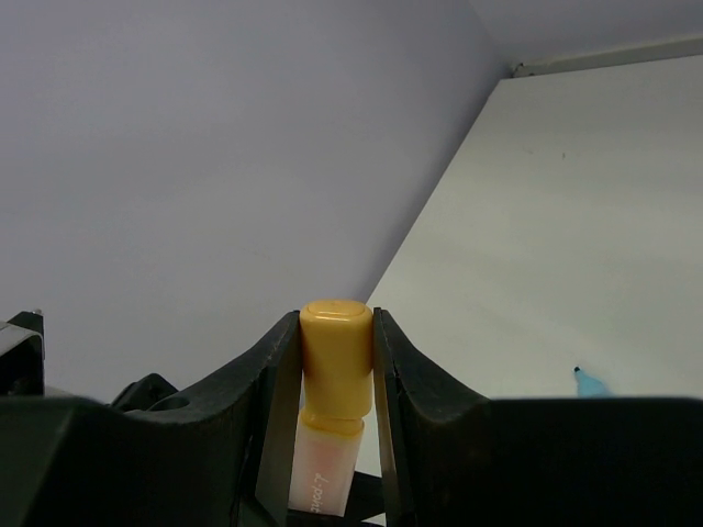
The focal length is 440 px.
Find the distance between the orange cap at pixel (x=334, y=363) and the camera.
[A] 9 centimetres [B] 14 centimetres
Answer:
B
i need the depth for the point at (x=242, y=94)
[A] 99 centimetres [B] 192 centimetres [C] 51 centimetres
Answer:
C
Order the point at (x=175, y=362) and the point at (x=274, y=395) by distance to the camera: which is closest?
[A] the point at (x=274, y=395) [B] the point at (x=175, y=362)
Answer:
A
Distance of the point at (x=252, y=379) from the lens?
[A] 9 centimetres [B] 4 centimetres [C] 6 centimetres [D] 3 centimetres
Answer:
A
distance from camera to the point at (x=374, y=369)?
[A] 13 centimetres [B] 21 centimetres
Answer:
A
